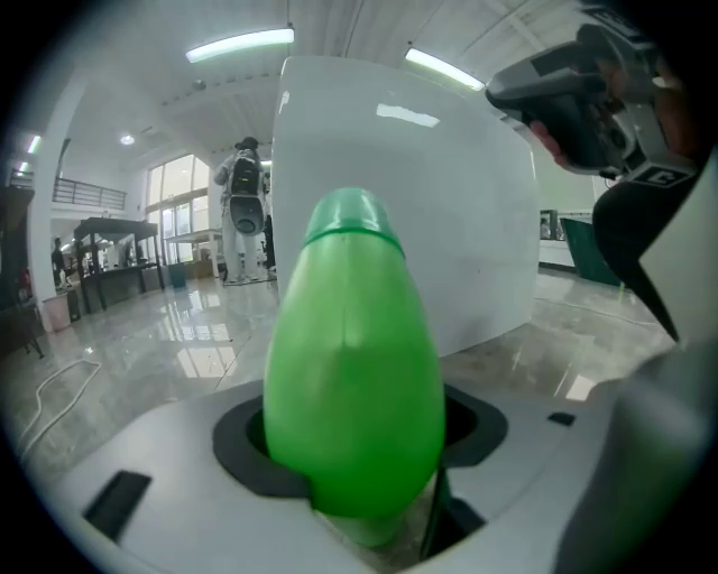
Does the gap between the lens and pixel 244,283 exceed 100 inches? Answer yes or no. No
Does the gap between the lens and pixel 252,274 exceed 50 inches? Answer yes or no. Yes
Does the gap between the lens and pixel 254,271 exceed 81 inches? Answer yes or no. No
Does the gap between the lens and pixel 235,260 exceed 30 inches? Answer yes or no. Yes
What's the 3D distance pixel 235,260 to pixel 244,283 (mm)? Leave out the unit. 295
